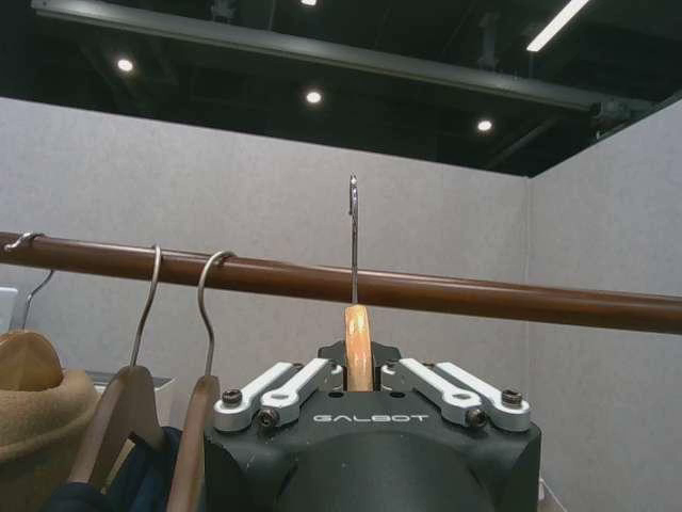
<question>Tell me the distance from the viewpoint to the surface at (666, 316). Answer in m. Reply in plain English.</question>
<answer>Close to 0.25 metres.</answer>
<question>Along the viewing direction, how far away is the surface at (70, 211) in m? Reply in plain English.</question>
<answer>Roughly 1.66 metres from the viewpoint.</answer>
<question>the depth at the surface at (285, 308) in m? Reply in plain English.</question>
<answer>The depth is 1.75 metres.</answer>
<question>Is the camera closer to the surface at (503, 346) than to the surface at (518, 194)? Answer yes or no.</question>
<answer>yes</answer>
<question>Guess how far the surface at (271, 176) is from the lens. Answer in m. Reply in plain English.</question>
<answer>Somewhere near 1.79 metres.</answer>
